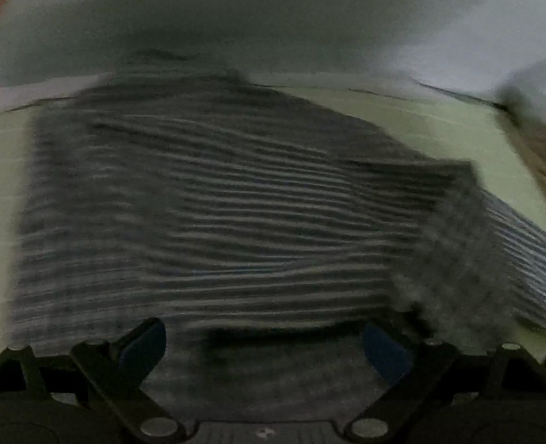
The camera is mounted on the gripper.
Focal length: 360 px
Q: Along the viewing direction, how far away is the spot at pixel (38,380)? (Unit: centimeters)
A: 7.1
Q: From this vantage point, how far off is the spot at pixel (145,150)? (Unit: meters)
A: 0.264
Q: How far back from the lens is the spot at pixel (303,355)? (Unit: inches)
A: 8.3
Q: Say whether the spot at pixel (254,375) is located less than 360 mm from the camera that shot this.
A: Yes
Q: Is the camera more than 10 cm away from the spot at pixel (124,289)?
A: Yes
